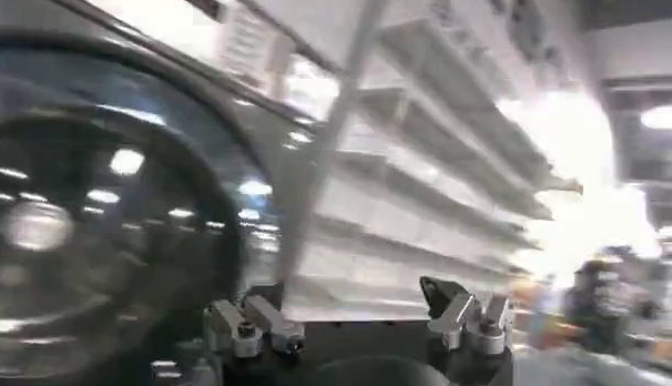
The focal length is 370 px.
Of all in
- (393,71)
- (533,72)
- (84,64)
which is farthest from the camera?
(533,72)

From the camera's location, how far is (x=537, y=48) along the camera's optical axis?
3.437 metres

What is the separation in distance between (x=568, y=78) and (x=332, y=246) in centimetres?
374.0

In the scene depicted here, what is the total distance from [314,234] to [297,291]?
0.295m

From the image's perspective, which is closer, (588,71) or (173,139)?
(173,139)

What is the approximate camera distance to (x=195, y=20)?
1.729 ft

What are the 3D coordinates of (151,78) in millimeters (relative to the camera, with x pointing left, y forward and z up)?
(253, 507, 157)

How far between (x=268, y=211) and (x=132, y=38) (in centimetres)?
32.4

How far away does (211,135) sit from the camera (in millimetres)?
576

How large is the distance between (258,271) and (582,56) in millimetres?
5113

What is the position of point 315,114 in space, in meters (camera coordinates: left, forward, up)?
(0.037, 0.672, 0.141)

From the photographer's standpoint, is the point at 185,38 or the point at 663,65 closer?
the point at 185,38

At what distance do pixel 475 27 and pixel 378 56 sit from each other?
1.121 meters

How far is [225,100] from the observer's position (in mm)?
571

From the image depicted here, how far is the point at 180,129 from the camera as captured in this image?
21.57 inches

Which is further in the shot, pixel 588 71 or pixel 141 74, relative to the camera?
pixel 588 71

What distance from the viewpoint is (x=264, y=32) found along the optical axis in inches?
23.04

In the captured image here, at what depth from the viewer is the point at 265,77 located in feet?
1.967

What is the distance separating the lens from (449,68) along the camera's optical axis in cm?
204.7

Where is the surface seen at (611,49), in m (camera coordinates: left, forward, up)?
(-3.293, 4.348, 1.711)

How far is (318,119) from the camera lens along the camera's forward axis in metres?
0.679

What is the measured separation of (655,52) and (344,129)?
448.2 cm

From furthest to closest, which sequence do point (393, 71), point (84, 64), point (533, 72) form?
point (533, 72) → point (393, 71) → point (84, 64)
